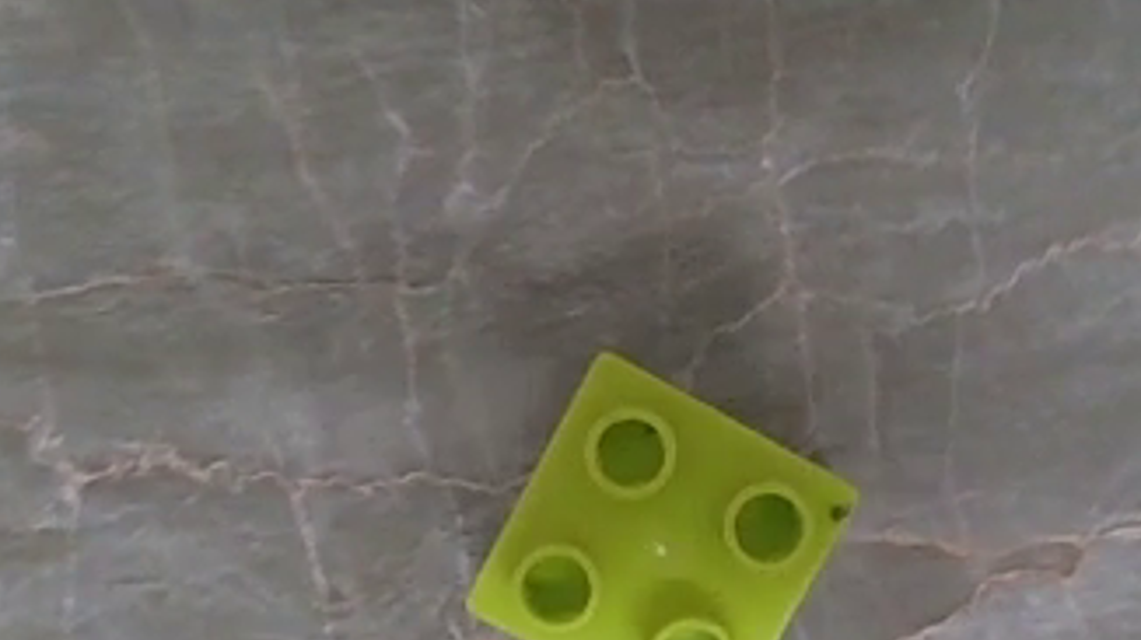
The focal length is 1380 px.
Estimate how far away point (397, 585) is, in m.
0.167
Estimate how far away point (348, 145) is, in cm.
15.9
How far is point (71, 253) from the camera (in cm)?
16.1
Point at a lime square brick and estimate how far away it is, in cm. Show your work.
Pixel: (663, 540)
Edge pixels: (528, 476), (794, 619)
Span in the image = sqrt((794 - 528)^2 + (619 - 476)^2) = 302 px
True span ≈ 3.2 cm
Depth = focal length * true span / span in the image = 1380 * 3.2 / 302 = 14.6 cm
